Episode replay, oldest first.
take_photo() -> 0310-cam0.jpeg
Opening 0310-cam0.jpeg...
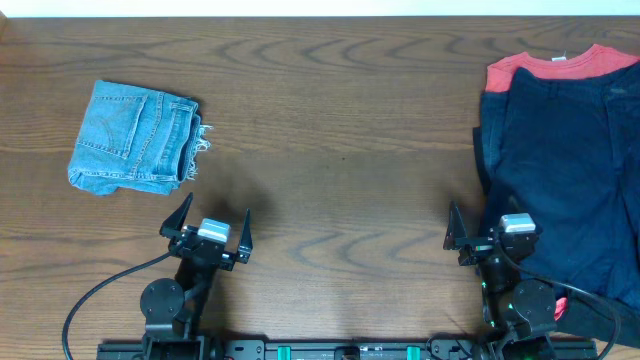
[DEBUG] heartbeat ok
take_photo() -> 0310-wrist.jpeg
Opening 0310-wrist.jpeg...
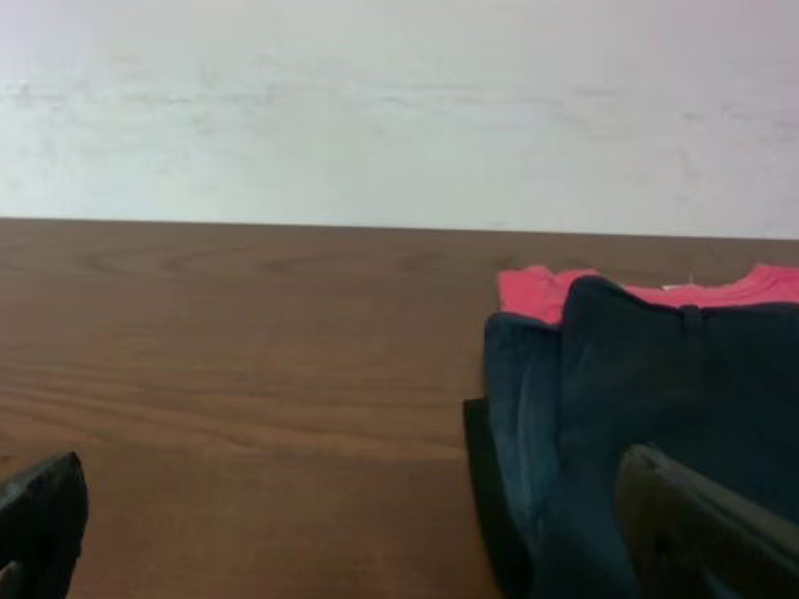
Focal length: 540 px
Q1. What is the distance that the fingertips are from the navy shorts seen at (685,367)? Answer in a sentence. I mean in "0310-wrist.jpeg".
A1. The separation between the fingertips and the navy shorts seen at (685,367) measures 32.9 cm.

